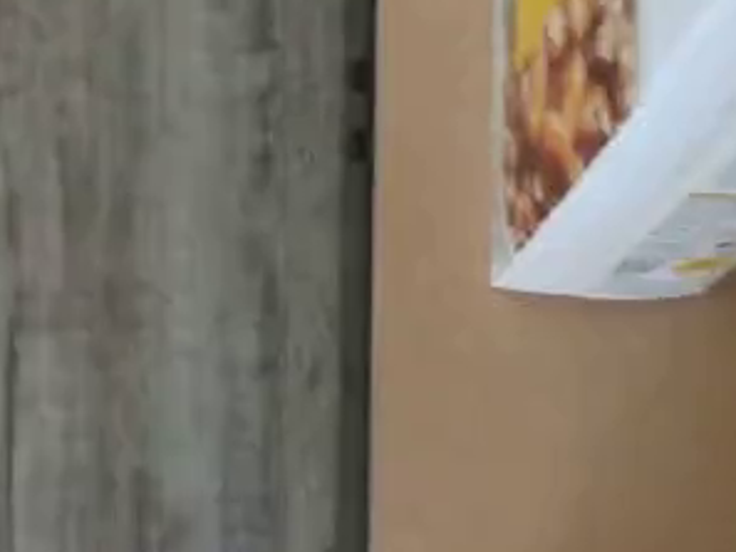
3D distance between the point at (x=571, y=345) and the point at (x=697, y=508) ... 5.4 cm
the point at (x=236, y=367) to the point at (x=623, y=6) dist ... 21.5 cm
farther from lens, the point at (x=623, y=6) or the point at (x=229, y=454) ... The point at (x=229, y=454)
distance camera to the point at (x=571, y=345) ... 40.8 cm
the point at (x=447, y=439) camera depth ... 39.8 cm
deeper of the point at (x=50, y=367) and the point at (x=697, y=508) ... The point at (x=50, y=367)
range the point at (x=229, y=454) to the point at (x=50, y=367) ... 6.3 cm
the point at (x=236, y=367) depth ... 47.3 cm
